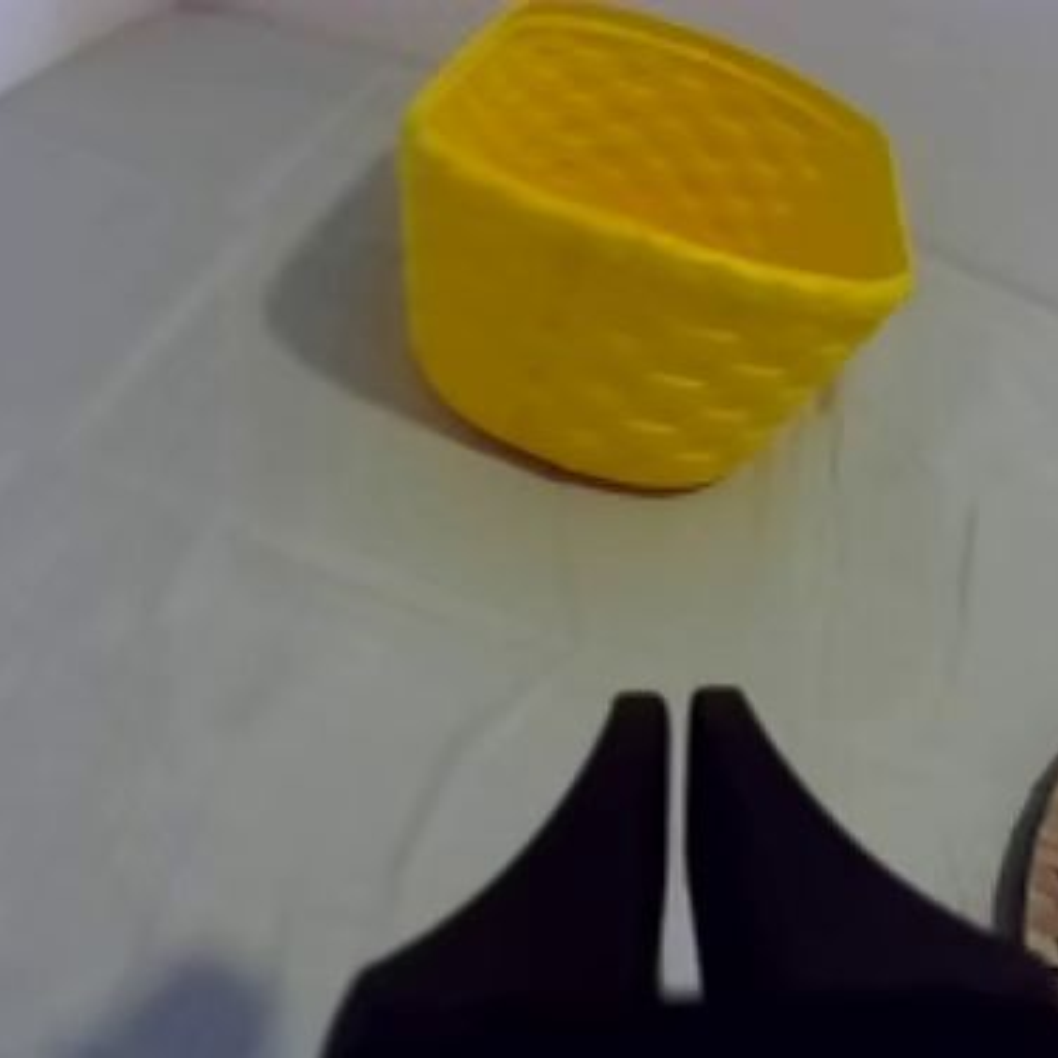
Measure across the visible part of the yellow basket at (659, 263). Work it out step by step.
Actual size ≈ 17.3 cm
Edge pixels: (403, 148), (853, 348)
Apparent size = √((853 − 403)² + (348 − 148)²) = 492 px
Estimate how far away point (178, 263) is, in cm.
45.0
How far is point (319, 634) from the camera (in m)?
0.342
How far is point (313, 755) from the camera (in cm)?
31.0
